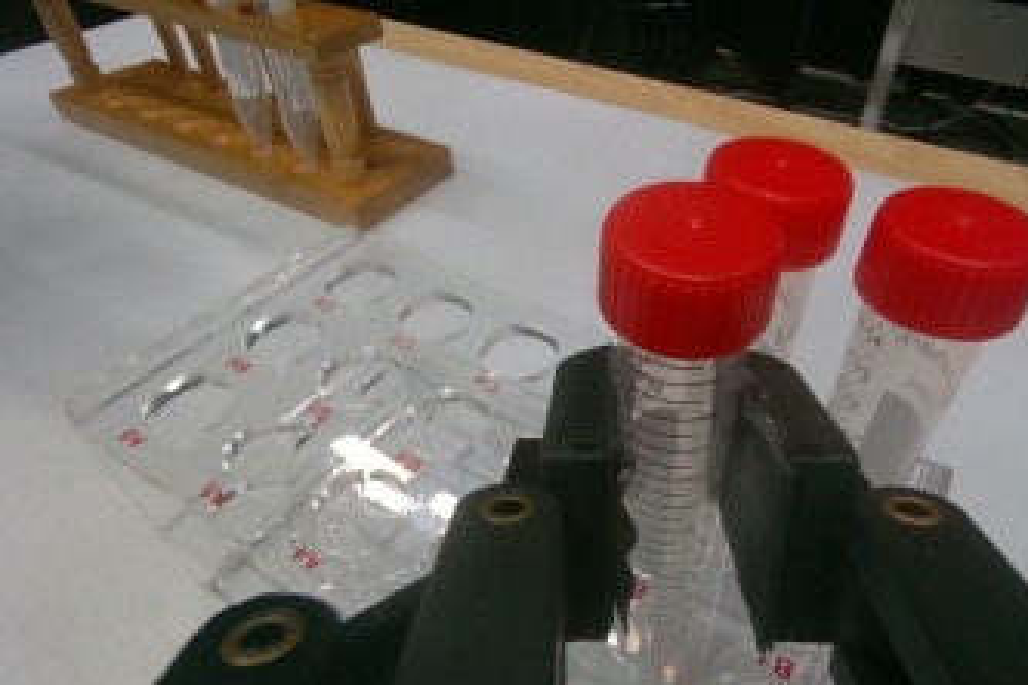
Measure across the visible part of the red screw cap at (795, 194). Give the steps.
Real span ≈ 1.7 cm
Opposite edges: (746, 139), (839, 243)
Span in pixels = √((839 - 746)² + (243 - 139)²) = 140 px
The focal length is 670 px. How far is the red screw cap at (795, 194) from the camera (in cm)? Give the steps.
Depth = focal length · real span / span in pixels = 670 · 1.7 / 140 = 8.1 cm
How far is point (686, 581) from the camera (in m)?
0.089
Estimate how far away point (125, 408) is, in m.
0.134
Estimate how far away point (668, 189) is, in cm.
6.7
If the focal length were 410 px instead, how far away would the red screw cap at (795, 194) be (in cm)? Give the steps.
Depth = focal length · real span / span in pixels = 410 · 1.7 / 140 = 5.0 cm
